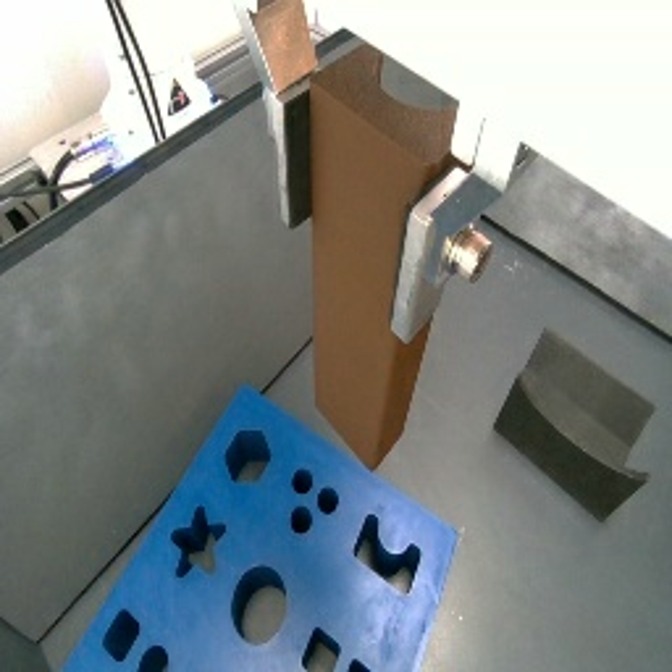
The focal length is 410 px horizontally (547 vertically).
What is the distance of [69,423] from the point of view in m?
0.36

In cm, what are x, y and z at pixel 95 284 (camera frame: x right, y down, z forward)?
(-21.3, -3.7, 37.5)

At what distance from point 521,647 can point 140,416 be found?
0.38 m

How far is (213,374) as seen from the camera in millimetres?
435

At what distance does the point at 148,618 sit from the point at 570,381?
0.45 meters

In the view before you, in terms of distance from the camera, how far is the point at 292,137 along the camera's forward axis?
0.454 ft

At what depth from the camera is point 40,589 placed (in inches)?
13.88

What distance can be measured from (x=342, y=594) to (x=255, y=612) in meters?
0.09

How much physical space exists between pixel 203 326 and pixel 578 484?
394 mm

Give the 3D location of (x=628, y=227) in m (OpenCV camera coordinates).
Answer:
(0.383, -0.107, 0.518)

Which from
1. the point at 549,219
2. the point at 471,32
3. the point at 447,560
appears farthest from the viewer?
the point at 549,219

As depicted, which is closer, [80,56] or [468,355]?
[468,355]

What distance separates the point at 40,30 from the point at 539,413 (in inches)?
34.07

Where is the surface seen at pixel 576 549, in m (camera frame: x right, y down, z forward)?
(0.237, 0.151, 0.389)

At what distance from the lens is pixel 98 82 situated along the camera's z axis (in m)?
0.78

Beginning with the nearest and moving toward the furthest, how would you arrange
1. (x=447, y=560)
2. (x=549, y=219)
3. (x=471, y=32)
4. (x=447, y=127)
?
1. (x=471, y=32)
2. (x=447, y=127)
3. (x=447, y=560)
4. (x=549, y=219)

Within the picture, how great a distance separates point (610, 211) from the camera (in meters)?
0.53

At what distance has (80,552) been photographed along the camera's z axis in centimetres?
36.9

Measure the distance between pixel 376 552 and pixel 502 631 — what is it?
120 mm

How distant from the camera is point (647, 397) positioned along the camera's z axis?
18.37 inches

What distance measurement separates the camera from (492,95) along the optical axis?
75 mm

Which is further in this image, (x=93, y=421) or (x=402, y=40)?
(x=93, y=421)

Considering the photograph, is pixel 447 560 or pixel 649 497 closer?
pixel 447 560
